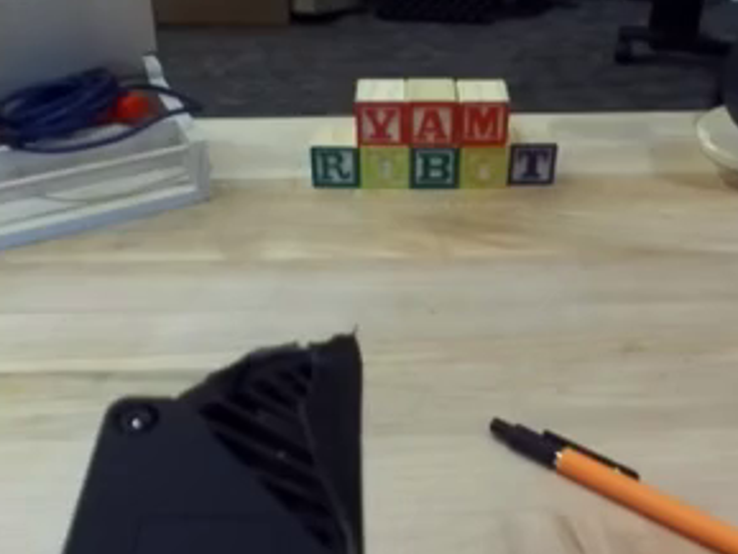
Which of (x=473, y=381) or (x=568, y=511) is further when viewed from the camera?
(x=473, y=381)

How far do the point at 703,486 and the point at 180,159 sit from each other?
0.35 meters

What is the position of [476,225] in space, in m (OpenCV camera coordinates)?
(0.063, -0.030, 0.543)

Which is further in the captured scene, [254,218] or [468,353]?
[254,218]

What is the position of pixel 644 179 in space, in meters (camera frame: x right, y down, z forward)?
(0.173, -0.061, 0.586)

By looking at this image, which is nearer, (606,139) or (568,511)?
(568,511)

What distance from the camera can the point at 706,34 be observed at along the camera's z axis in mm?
2946

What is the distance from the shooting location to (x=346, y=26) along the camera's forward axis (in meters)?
3.20

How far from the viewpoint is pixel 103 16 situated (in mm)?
586

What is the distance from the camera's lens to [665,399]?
42.3 centimetres

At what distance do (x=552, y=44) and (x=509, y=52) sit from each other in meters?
0.17

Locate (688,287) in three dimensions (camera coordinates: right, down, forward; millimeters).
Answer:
(169, 5, 492)

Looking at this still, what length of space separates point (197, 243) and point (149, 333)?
0.266ft

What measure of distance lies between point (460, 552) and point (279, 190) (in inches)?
11.38

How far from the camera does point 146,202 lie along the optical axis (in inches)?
21.73

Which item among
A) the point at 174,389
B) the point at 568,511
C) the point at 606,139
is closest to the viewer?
the point at 568,511

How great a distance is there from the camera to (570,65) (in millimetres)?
2914

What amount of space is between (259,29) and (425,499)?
9.805ft

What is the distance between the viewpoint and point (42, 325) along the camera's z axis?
18.52 inches

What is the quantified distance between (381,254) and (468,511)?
187 millimetres

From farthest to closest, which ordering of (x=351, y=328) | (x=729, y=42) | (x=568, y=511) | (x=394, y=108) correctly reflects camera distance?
(x=729, y=42), (x=394, y=108), (x=351, y=328), (x=568, y=511)

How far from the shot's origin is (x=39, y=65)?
587mm

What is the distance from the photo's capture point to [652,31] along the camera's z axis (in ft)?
9.72
